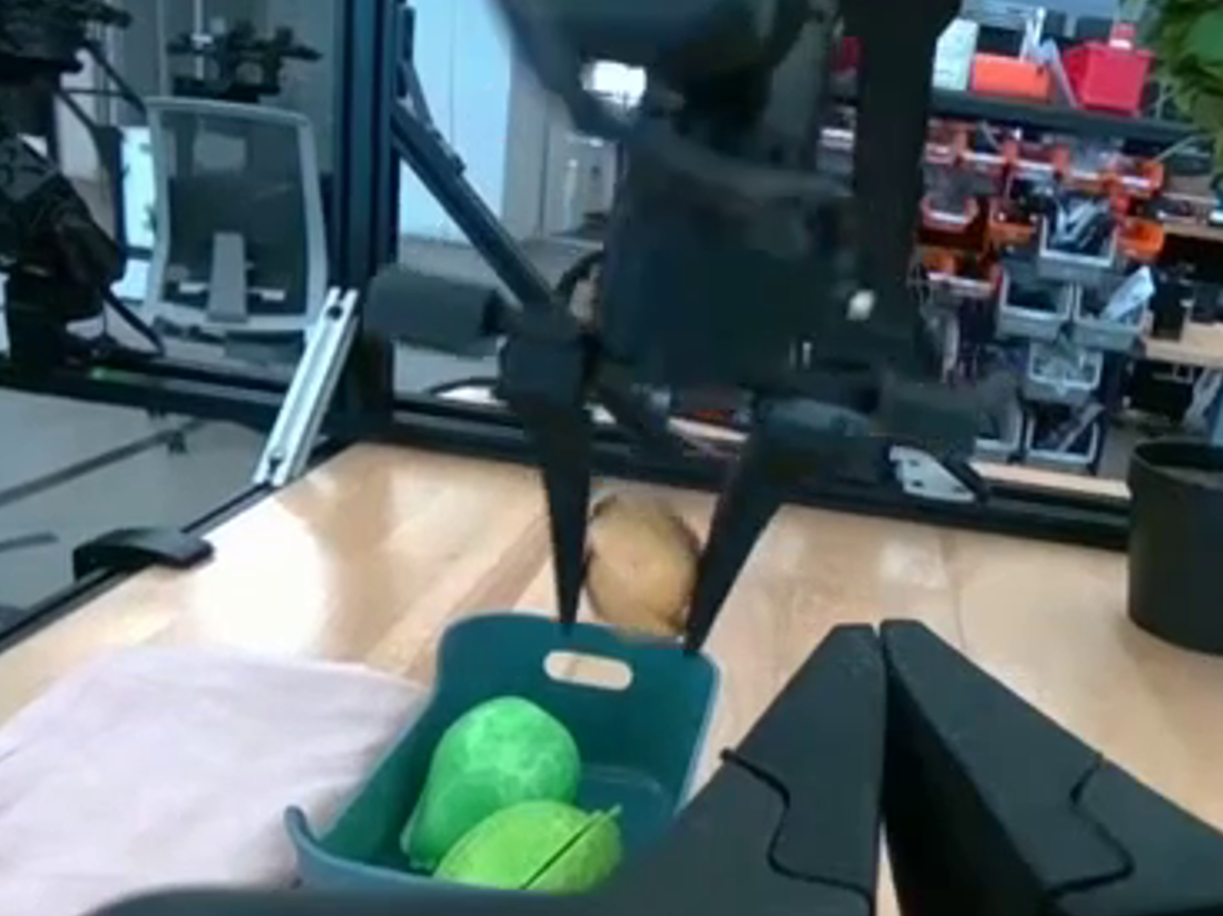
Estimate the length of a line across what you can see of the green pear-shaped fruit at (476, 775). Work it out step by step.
Physical size ≈ 5.1 cm
Opposite edges: (418, 803), (569, 731)
Apparent size = sqrt((569 - 418)^2 + (803 - 731)^2) = 167 px
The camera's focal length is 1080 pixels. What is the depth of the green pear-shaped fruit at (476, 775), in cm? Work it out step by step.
Depth = focal length * physical size / apparent size = 1080 * 5.1 / 167 = 33.0 cm
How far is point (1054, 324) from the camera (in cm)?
214.6
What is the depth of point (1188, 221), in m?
2.302
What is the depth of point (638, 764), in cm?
40.2
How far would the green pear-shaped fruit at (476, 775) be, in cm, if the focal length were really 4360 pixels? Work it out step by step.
Depth = focal length * physical size / apparent size = 4360 * 5.1 / 167 = 133.1 cm
